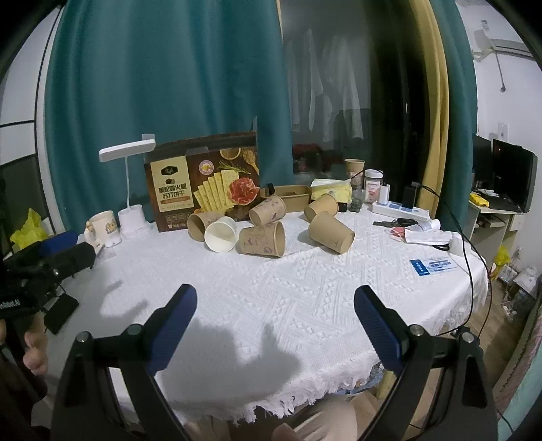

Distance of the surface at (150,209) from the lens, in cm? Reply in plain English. Maybe 65.6 cm.
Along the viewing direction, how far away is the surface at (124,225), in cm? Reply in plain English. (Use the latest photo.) Depth: 54.2 cm.
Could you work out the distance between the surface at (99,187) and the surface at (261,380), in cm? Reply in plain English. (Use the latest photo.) The distance is about 78.0 cm.
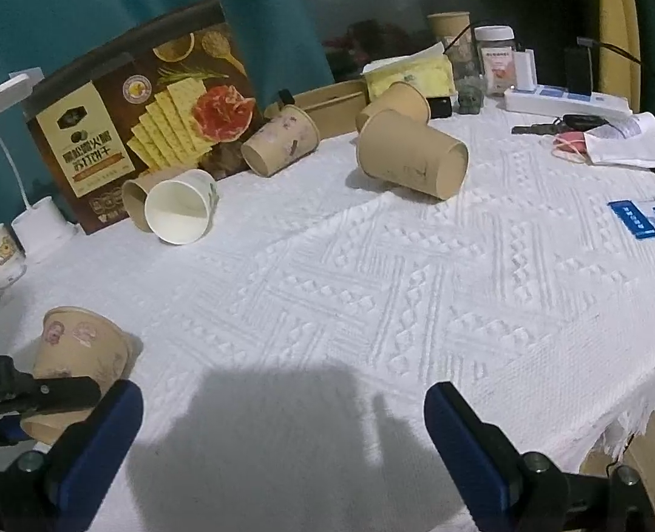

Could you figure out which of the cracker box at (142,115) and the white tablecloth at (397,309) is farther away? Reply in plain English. The cracker box lies farther out.
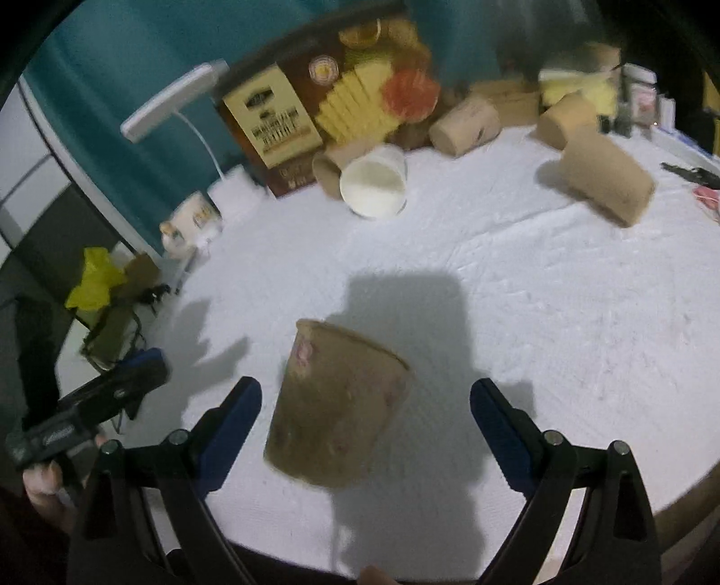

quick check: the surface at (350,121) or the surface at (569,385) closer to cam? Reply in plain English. The surface at (569,385) is nearer the lens.
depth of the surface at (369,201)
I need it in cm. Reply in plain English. Estimated at 29.4 cm.
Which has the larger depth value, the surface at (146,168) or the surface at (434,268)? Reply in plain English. That would be the surface at (146,168).
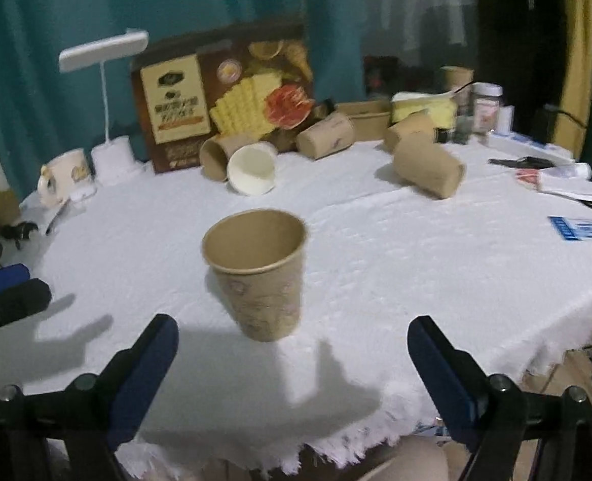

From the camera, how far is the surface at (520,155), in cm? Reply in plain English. The camera is 46.8 cm from the surface at (520,155).
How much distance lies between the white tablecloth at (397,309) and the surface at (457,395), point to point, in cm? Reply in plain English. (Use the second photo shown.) Roughly 13.4 cm.
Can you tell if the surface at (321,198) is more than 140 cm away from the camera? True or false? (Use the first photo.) false
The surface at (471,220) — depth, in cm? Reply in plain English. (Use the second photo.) Depth: 28.8 cm.
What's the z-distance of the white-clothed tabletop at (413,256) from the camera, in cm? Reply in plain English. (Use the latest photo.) Maybe 29.9 cm.
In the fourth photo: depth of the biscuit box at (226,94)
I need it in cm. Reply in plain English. 49.8 cm from the camera.
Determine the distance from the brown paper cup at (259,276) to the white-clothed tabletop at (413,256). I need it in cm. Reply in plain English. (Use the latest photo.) 18.1 cm
